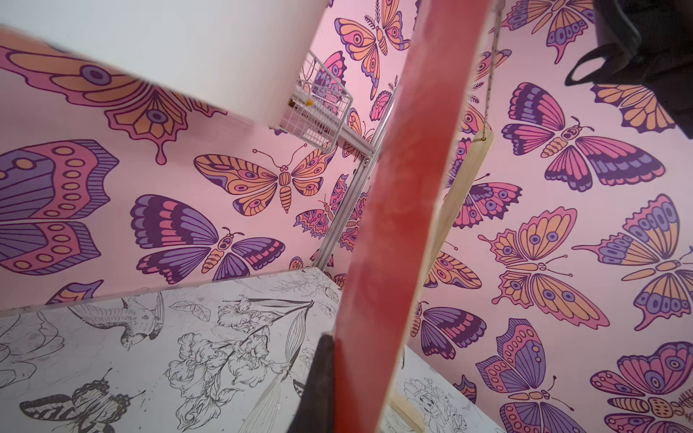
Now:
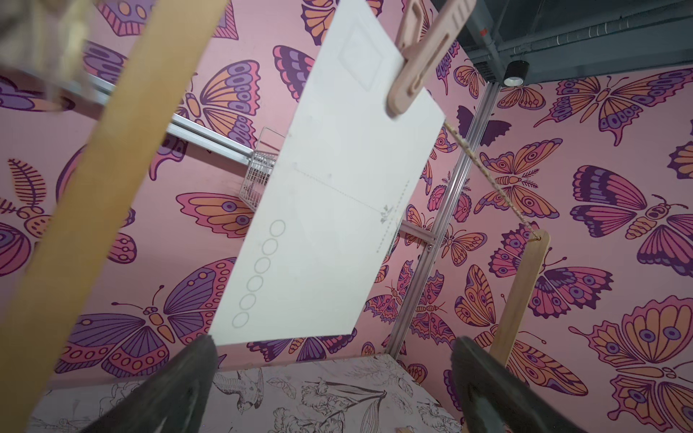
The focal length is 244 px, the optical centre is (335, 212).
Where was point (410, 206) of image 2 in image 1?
[353, 110]
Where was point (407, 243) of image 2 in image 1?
[345, 154]
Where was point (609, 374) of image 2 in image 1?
[500, 270]
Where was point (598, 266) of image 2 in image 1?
[513, 181]
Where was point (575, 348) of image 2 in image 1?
[479, 252]
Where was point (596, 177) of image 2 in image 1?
[531, 95]
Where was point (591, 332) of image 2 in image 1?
[494, 238]
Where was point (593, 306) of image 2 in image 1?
[501, 217]
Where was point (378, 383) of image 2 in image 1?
[305, 294]
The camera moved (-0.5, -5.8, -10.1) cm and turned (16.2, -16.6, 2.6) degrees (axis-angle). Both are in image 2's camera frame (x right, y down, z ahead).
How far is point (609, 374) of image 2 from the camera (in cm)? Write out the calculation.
Match in image 1: (500, 270)
Lens distortion: small, but non-square pixels can throw off triangulation
Depth: about 50.1 cm
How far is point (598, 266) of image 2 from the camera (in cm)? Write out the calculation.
Match in image 1: (513, 181)
Lens distortion: small
With the camera's turn undone = (513, 181) rotated by (-16.2, 16.6, -2.6) degrees = (654, 239)
Parallax in x = 654 - 598 = 56 px
Pixels from centre = 654 - 335 = 319 px
Depth = (focal length * move right - pixels from centre * move ahead) / parallax = (244 * (-0.5) - 319 * (-10.1)) / 56 = (-122 - (-3221.9)) / 56 = 3099.9 / 56 = 55.4 cm
